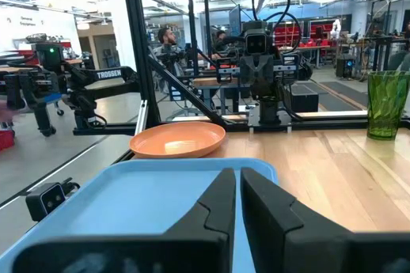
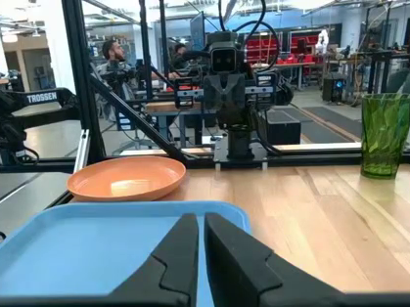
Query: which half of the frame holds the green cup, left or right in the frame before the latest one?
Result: right
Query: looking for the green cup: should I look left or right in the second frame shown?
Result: right
